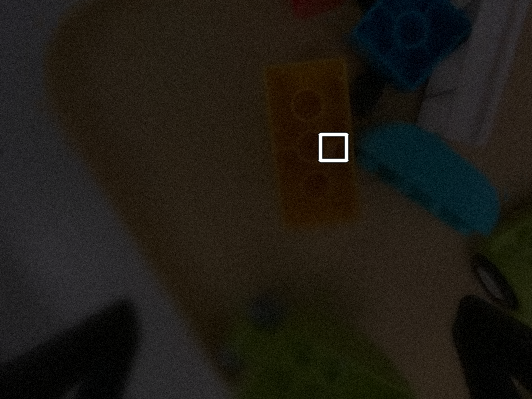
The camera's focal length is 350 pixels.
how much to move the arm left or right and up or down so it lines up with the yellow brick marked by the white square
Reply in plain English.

To center the yellow brick marked by the white square on the tool axis, the gripper moves 1.5 centimetres right and 2.4 centimetres up.

